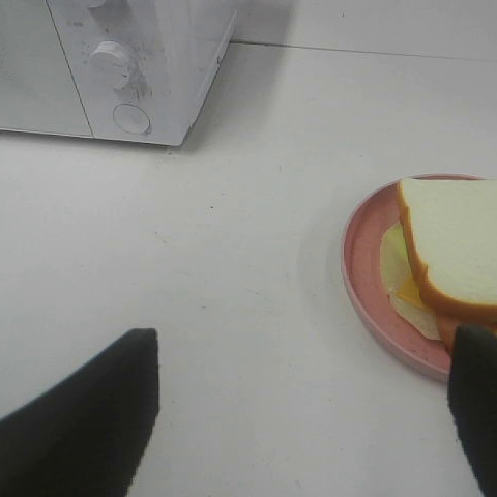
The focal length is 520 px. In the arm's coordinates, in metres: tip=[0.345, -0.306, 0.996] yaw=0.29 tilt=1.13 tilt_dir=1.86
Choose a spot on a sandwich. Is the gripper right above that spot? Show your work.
Sandwich: pixel (475, 250)
Spot straight below the gripper: below the image
Gap right in the image ≈ 0.140 m
Gap up in the image ≈ 0.200 m
Image right, in the arm's axes = (cos(yaw), sin(yaw)) = (cos(0.29), sin(0.29)) = (0.958, 0.286)
Image up, in the arm's axes = (-sin(yaw), cos(yaw)) = (-0.286, 0.958)
Move = gap right * image right + gap up * image up = 0.140 * (0.958, 0.286) + 0.200 * (-0.286, 0.958) = (0.077, 0.232) m
Goal = tip + move = (0.345, -0.306) + (0.077, 0.232) = (0.422, -0.074) m
Distance to move = sqrt(0.077^2 + 0.232^2) = 0.244 m
Lined up (within 0.02 m)? 0.244 >= 0.02, so no
